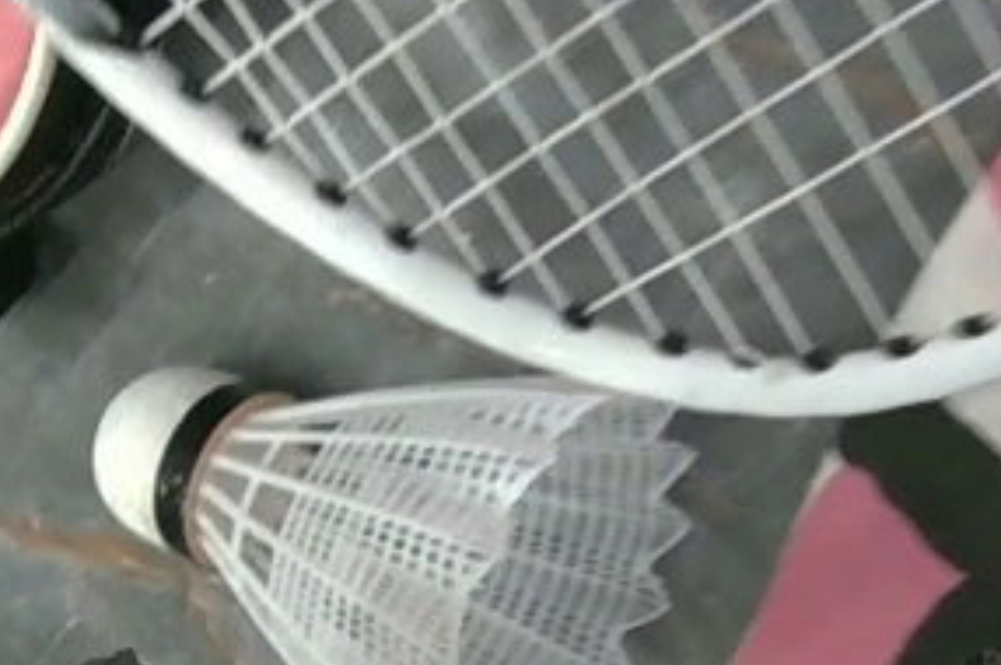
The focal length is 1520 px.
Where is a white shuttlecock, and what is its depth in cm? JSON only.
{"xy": [432, 526], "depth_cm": 17.5}
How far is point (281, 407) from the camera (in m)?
0.205
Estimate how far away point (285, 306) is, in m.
0.219
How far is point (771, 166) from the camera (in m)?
0.187
